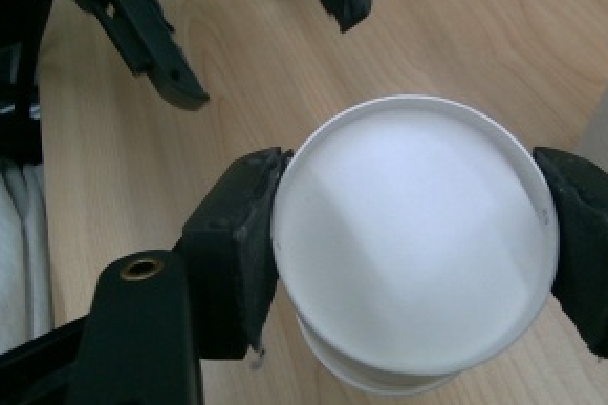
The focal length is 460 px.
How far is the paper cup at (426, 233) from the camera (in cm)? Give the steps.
Real span ≈ 5.0 cm
Endpoints: (288, 289), (545, 186)
Span in pixels = √((545 − 288)² + (289 − 186)²) = 277 px
Depth = focal length × real span / span in pixels = 460 × 5.0 / 277 = 8.3 cm
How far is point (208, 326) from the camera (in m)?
0.071
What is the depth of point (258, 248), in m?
0.077
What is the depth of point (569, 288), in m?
0.082
